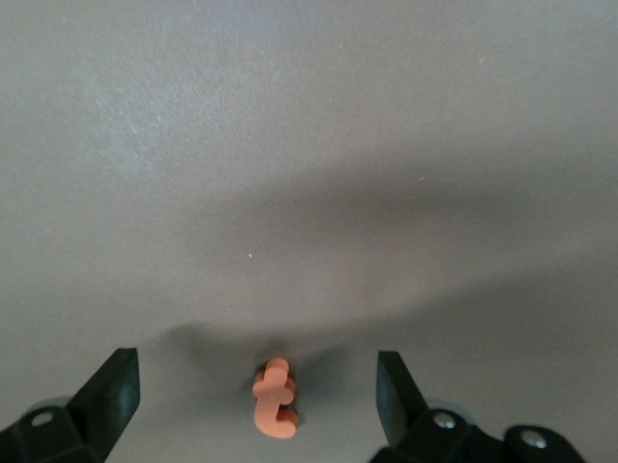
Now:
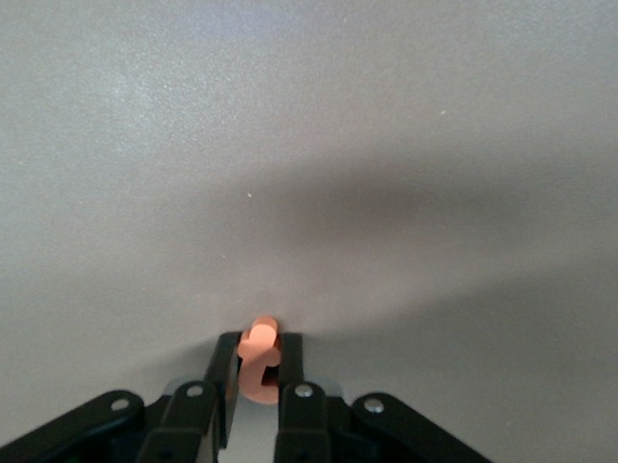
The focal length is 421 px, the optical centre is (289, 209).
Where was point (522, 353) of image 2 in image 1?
[502, 392]
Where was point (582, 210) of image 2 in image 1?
[551, 262]
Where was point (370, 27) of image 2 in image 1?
[353, 107]
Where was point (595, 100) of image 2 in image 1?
[557, 165]
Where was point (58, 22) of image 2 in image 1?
[79, 109]
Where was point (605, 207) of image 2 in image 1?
[571, 259]
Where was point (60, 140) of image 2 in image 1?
[81, 210]
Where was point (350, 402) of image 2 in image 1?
on the gripper
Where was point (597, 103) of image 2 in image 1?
[559, 168]
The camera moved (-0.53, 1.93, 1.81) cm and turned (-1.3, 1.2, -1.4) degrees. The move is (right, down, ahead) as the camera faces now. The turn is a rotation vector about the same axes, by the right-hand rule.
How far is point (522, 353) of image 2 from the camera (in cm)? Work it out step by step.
Match in image 1: (502, 392)
Lens distortion: small
With the camera's turn undone = (502, 392) rotated by (1.3, -1.2, 1.4) degrees = (485, 384)
Disparity in x = 485 - 522 = -37 px
Pixels from centre = 485 - 289 = 196 px
Depth = (focal length × move right - pixels from centre × move ahead) / disparity = (421 × (-0.53) - 196 × 1.81) / (-37) = (-223.13 - 354.76) / (-37) = -577.89 / (-37) = 15.6 cm
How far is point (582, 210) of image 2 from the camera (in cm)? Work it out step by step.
Match in image 1: (551, 262)
Lens distortion: small
With the camera's turn undone = (551, 262) rotated by (1.3, -1.2, 1.4) degrees = (537, 258)
Disparity in y = 258 - 210 = 48 px
Pixels from centre = 258 - 209 = 49 px
Depth = (focal length × move down - pixels from centre × move ahead) / disparity = (421 × 1.93 - 49 × 1.81) / 48 = (812.53 - 88.69) / 48 = 723.84 / 48 = 15.1 cm
